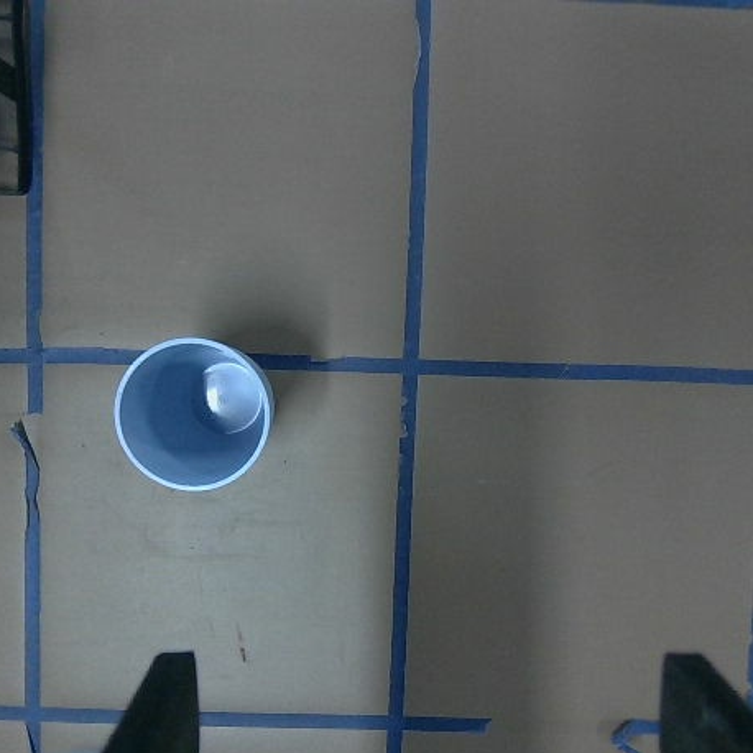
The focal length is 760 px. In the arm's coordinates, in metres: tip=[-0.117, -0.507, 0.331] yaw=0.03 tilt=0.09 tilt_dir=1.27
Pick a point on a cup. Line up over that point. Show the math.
Cup: pixel (193, 398)
Where the gripper would land: (373, 472)
Offset right in the picture ≈ -0.115 m
Offset up in the picture ≈ 0.050 m
Picture right, in the arm's axes = (cos(yaw), sin(yaw)) = (cos(0.03), sin(0.03)) = (1.000, 0.030)
Picture up, in the arm's axes = (-sin(yaw), cos(yaw)) = (-0.030, 1.000)
Move = offset right × picture right + offset up × picture up = -0.115 × (1.000, 0.030) + 0.050 × (-0.030, 1.000) = (-0.117, 0.047) m
New position = tip + move = (-0.117, -0.507) + (-0.117, 0.047) = (-0.234, -0.460) m
Distance to move = √((-0.117)² + 0.047²) = 0.126 m
Lined up before the move (within 0.02 m)? 0.126 ≥ 0.02, so no
